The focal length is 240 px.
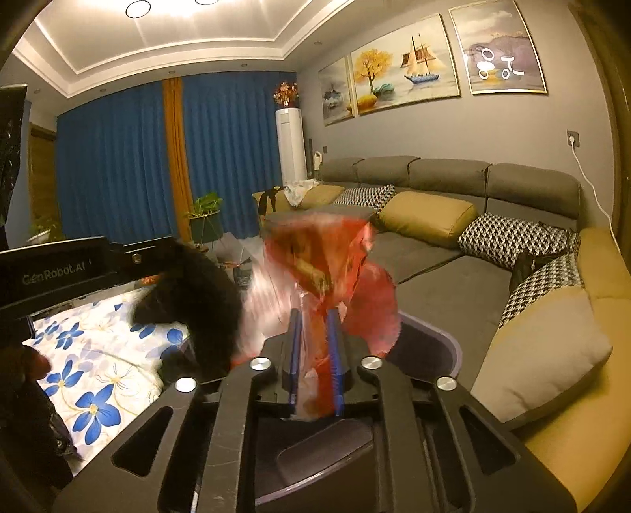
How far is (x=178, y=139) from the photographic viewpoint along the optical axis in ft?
8.104

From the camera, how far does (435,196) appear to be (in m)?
1.382

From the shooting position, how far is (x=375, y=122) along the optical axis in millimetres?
2027

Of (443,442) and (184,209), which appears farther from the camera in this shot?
(184,209)

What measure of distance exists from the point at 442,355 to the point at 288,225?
0.514 ft

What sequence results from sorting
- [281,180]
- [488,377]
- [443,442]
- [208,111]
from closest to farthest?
[443,442], [488,377], [208,111], [281,180]

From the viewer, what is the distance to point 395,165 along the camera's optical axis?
69.82 inches

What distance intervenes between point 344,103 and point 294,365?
9.327ft

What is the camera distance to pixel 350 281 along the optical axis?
0.452 ft

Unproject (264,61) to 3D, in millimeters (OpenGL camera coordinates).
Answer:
(-647, 2568, -2372)

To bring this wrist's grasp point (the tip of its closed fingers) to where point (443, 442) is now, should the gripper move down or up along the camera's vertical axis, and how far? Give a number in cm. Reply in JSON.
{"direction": "down", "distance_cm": 1.7}

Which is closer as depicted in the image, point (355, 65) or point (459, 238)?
point (459, 238)

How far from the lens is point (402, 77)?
5.091ft

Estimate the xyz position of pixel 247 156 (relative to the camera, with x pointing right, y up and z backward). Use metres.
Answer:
(-0.884, 1.361, -2.965)

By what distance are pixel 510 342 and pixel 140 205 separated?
340.3 centimetres

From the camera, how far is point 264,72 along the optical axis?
105.48 inches

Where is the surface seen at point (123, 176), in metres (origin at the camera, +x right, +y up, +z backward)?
(-2.361, 1.018, -2.224)

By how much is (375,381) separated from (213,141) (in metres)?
3.316

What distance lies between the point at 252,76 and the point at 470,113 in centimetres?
285.5

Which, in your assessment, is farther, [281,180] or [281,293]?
[281,180]

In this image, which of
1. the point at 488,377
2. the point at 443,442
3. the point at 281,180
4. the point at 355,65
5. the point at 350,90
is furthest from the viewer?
the point at 281,180

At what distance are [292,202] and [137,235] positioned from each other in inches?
80.24

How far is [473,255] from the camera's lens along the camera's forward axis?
1.047 m

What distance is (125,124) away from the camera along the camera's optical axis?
2.028m

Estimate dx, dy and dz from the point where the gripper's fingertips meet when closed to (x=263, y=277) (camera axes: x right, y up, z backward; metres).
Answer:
(-0.032, 0.025, -0.020)

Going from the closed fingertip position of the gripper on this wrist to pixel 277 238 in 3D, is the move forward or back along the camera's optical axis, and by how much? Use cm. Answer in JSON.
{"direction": "forward", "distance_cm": 2.3}

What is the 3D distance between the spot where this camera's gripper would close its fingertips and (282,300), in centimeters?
2.4
